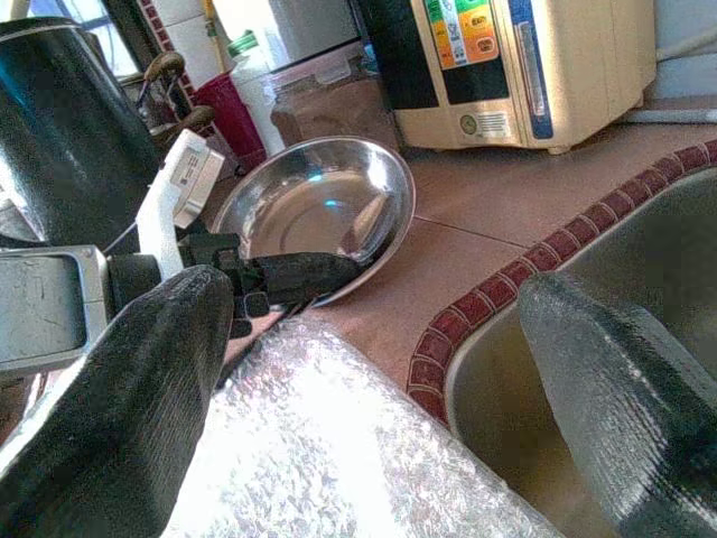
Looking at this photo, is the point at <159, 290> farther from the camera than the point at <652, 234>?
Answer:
no
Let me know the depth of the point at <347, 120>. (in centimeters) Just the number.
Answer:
48.5
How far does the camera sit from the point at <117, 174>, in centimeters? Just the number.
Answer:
45.7
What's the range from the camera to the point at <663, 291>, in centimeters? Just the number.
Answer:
33.8
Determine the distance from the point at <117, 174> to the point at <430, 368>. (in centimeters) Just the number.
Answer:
38.6
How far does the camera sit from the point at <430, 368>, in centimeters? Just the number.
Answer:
23.9
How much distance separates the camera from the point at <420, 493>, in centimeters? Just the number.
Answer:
13.0
